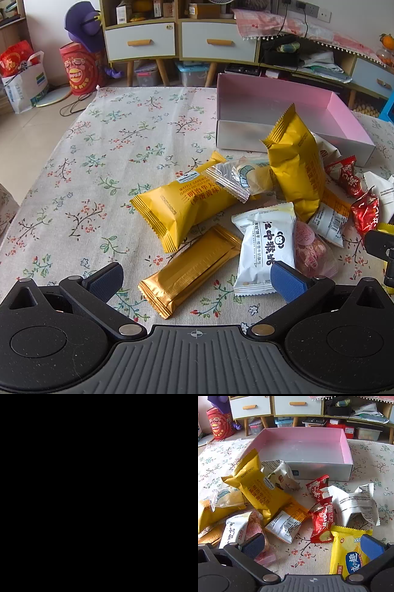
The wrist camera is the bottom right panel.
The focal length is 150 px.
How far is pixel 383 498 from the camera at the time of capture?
0.270 metres

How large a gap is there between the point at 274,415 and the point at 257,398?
0.687 feet

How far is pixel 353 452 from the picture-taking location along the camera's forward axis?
39.4cm

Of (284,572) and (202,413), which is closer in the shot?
(284,572)

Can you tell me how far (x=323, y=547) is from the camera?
8.28 inches

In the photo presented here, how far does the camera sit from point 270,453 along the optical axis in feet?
1.331

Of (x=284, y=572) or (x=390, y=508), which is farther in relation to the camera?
(x=390, y=508)

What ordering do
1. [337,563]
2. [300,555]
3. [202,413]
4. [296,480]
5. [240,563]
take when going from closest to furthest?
[240,563] < [337,563] < [300,555] < [296,480] < [202,413]

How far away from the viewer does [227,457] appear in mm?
427

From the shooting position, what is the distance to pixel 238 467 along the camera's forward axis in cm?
21.7

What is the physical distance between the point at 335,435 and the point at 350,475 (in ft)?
0.629

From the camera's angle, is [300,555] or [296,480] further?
[296,480]

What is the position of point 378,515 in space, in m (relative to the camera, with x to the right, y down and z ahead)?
(0.140, 0.037, 0.220)

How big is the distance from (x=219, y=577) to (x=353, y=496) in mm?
204

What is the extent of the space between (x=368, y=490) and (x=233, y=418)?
1.293 meters

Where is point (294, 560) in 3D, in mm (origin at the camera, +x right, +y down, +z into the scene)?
(-4, 96, 199)

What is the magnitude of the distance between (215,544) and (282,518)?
0.131 m

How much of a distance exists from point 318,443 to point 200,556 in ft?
1.384

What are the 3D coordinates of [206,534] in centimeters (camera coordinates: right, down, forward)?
(-17.2, 7.3, 23.3)

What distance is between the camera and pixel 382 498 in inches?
10.59

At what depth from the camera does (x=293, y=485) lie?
27.6 cm

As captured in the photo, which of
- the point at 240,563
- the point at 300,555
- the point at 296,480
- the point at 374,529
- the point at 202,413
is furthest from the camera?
the point at 202,413

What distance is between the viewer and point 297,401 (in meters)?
0.958
